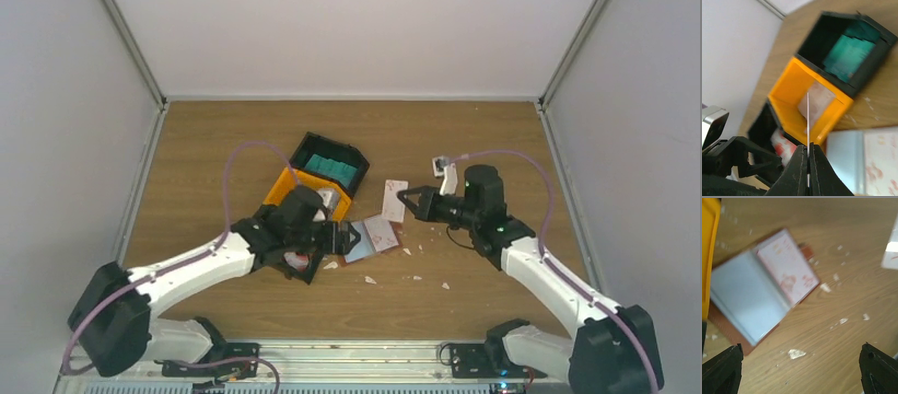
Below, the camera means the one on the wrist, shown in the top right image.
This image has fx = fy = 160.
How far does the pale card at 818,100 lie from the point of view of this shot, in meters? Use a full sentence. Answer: The z-distance from the camera to the pale card at 818,100 is 0.370m.
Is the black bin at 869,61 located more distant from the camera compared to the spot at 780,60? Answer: No
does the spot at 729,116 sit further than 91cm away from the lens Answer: No
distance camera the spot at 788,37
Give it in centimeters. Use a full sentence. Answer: The depth of the spot at 788,37 is 66.2cm.
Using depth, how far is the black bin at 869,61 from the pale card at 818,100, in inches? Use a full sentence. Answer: distance from the black bin at 869,61 to the pale card at 818,100 is roughly 5.8in
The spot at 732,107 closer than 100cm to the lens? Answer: Yes
